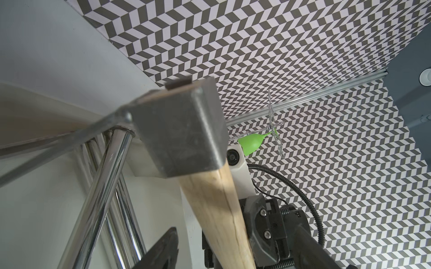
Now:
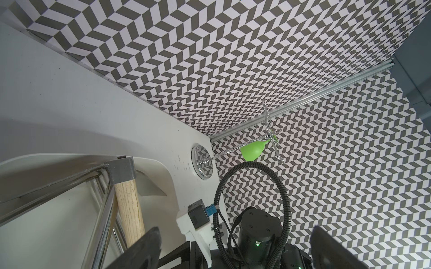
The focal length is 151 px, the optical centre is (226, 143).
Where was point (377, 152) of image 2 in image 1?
[368, 154]
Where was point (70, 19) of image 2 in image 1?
out of view
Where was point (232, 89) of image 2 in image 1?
[238, 75]
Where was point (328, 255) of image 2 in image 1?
on the gripper
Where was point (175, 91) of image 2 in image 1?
[178, 66]
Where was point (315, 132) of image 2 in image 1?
[312, 131]
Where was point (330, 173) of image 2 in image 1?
[324, 172]
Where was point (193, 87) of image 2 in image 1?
[199, 65]
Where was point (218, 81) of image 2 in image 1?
[226, 62]
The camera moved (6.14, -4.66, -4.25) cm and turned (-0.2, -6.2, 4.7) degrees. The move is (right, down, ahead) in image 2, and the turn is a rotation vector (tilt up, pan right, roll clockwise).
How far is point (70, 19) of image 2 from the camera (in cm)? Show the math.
In image 1: out of view, so can't triangulate
Estimated depth ≈ 27.6 cm
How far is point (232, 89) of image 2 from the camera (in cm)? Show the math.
In image 1: (238, 75)
Lens distortion: small
With the camera's turn undone = (238, 75) rotated by (0.2, 6.2, -4.7) degrees = (249, 72)
Disparity in x = 249 - 232 = 17 px
Pixels from centre = 249 - 226 = 23 px
Depth = (focal length · move right - pixels from centre · move ahead) / disparity = (151 · 6.14 - 23 · (-4.25)) / 17 = (927.14 - (-97.75)) / 17 = 1024.89 / 17 = 60.3 cm
